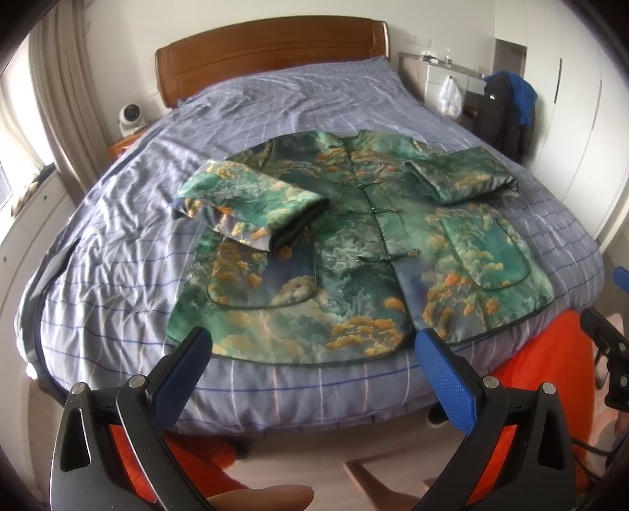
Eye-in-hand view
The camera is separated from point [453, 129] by 71.0 centimeters.
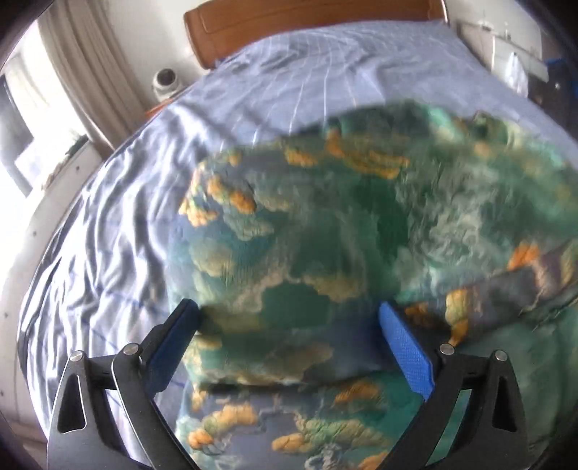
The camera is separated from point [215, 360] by 9.8 centimeters.
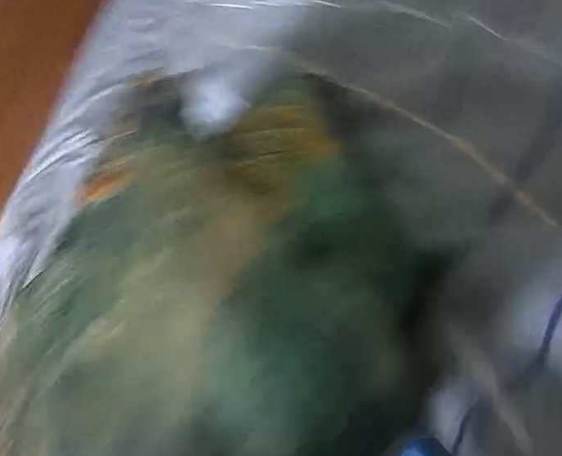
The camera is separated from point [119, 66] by 127.0 centimeters.
